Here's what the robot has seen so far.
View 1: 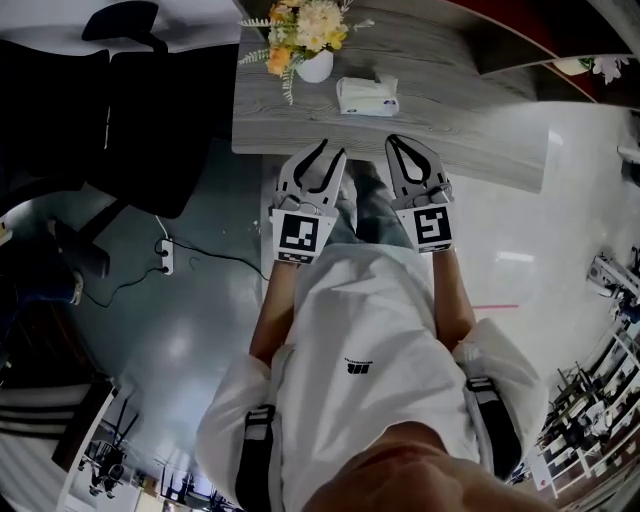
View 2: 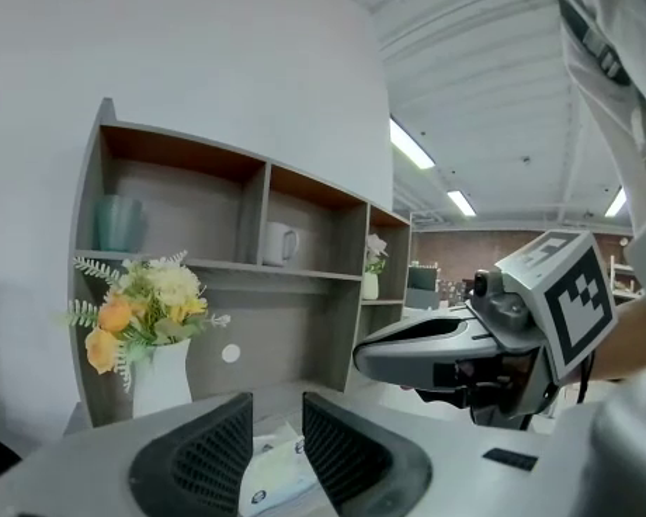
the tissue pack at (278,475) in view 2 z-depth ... 20 centimeters
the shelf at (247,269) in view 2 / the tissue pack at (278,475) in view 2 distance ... 34 centimeters
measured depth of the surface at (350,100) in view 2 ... 78 centimeters
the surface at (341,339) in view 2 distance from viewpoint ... 59 centimeters
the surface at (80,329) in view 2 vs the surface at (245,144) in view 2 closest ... The surface at (80,329) in view 2
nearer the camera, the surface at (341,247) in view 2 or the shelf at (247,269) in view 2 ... The shelf at (247,269) in view 2
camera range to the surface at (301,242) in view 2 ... 61 centimeters
